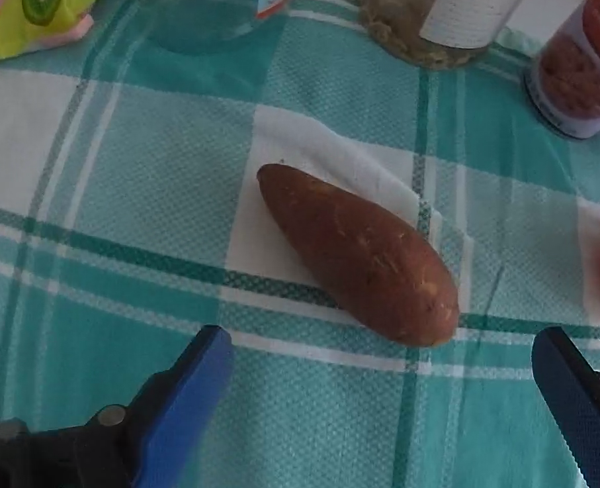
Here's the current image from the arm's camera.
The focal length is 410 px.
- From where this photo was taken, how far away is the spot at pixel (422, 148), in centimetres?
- Around 18.0 cm
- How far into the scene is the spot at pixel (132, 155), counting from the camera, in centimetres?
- Around 16.8 cm
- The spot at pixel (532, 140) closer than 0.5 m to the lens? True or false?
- True
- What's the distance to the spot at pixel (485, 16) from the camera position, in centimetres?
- Around 15.8 cm
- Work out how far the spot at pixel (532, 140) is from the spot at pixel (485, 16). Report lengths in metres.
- Around 0.074 m
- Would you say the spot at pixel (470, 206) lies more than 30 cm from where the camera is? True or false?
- False
